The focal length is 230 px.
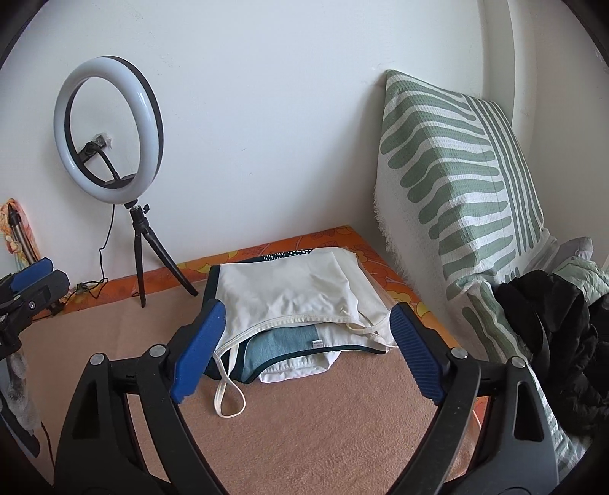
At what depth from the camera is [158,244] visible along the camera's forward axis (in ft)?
1.216

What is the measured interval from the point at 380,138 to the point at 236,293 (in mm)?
438

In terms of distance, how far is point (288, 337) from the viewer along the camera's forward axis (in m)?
0.299

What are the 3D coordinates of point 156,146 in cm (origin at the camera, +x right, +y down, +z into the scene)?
(-19.6, -12.3, 24.7)

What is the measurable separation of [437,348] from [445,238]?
0.401m

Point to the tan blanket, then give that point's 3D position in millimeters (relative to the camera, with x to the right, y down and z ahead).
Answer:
[324, 419], at (23, 228, 235)

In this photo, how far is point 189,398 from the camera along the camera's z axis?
24.9 cm

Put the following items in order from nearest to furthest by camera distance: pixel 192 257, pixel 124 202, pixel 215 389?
1. pixel 215 389
2. pixel 124 202
3. pixel 192 257

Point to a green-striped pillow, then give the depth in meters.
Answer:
[464,198], 0.369 meters

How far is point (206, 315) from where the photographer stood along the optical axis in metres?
0.095

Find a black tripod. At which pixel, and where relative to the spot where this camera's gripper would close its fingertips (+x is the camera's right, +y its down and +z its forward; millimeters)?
[140,243], offset (-306, -29, 227)

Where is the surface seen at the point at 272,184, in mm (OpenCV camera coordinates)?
(-73, -120, 499)

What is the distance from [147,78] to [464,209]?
63.8 centimetres

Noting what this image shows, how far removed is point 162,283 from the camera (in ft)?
1.486

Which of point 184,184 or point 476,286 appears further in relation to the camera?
point 184,184

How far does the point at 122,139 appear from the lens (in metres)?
0.317

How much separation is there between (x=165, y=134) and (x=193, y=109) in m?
0.071

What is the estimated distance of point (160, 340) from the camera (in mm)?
330

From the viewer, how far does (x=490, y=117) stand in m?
0.473

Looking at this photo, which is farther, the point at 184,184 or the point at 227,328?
the point at 184,184
